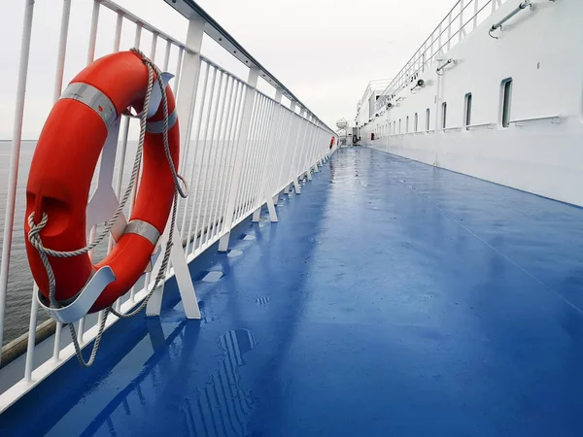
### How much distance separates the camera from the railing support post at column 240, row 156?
The camera is 3.738 m from the railing support post at column 240, row 156.

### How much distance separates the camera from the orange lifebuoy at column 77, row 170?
The camera is 1.415 m from the orange lifebuoy at column 77, row 170.

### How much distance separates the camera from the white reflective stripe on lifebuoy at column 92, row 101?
The camera is 1.464 m from the white reflective stripe on lifebuoy at column 92, row 101.

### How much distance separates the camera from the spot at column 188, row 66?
The camera is 2.379 m from the spot at column 188, row 66.

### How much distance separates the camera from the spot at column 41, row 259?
The camera is 1.425 m from the spot at column 41, row 259.

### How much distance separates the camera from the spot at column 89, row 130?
The camera is 1.441 m from the spot at column 89, row 130.

